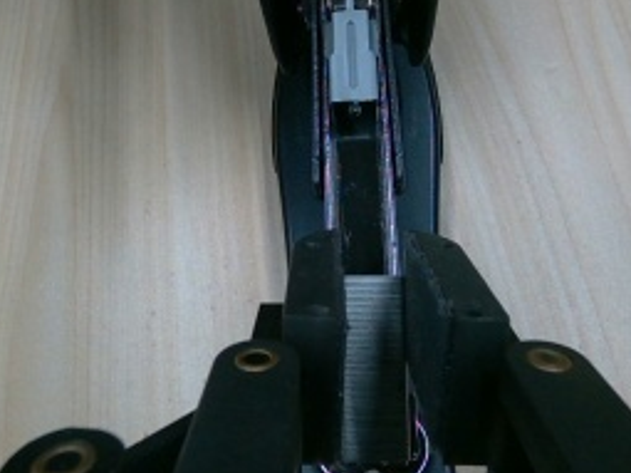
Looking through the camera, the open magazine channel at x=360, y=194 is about 12.0 centimeters away.
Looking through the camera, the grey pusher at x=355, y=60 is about 14.1 centimeters away.
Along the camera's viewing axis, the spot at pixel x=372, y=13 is 14.4 centimeters out.
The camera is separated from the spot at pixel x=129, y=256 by 17.4 centimeters.
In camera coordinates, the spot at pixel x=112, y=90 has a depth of 19.9 centimeters.
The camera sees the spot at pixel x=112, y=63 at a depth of 20.3 centimeters.
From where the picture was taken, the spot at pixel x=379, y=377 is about 9.9 centimeters away.
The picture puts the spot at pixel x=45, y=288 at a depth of 17.4 centimeters.
